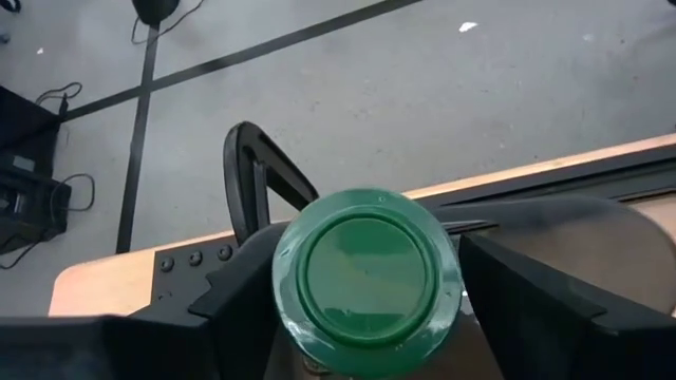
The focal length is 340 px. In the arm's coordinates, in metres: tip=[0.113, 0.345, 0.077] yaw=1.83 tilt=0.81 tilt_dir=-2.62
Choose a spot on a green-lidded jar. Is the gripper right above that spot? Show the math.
Green-lidded jar: at (367, 269)
Going straight down, the gripper lands at: (372, 252)
Gap right in the picture: about 0.003 m
Gap up in the picture: about -0.011 m
Picture right, in the arm's axes = (cos(yaw), sin(yaw)) = (cos(1.83), sin(1.83)) = (-0.256, 0.967)
Picture up, in the arm's axes = (-sin(yaw), cos(yaw)) = (-0.967, -0.256)
Move = gap right * picture right + gap up * picture up = 0.003 * (-0.256, 0.967) + (-0.011) * (-0.967, -0.256) = (0.010, 0.006) m
Goal = tip + move = (0.113, 0.345) + (0.010, 0.006) = (0.123, 0.351) m
Length of the move = sqrt(0.010^2 + 0.006^2) = 0.012 m
Lined up (within 0.02 m)? 0.012 < 0.02, so yes
